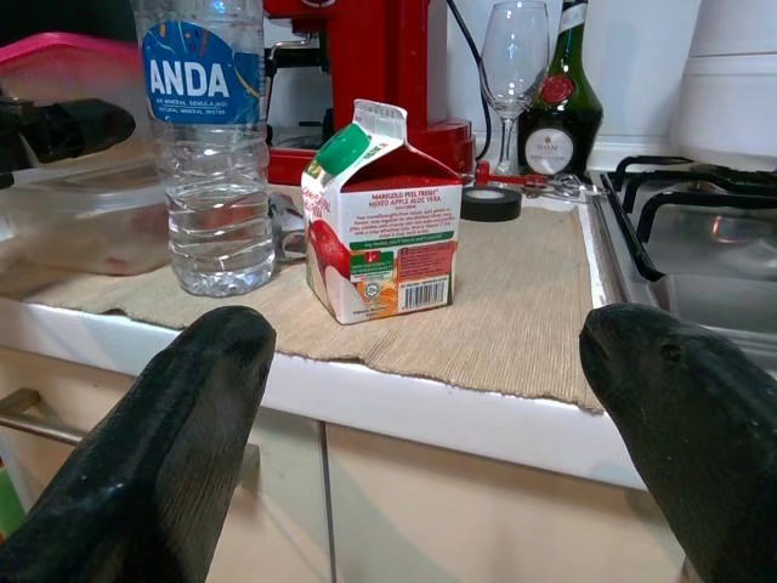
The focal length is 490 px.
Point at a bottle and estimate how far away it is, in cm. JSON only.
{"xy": [200, 45], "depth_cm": 23.2}
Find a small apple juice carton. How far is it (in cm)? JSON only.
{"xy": [381, 201], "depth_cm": 23.7}
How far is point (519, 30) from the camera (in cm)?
52.8
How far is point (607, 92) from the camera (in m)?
0.611
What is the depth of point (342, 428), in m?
0.261
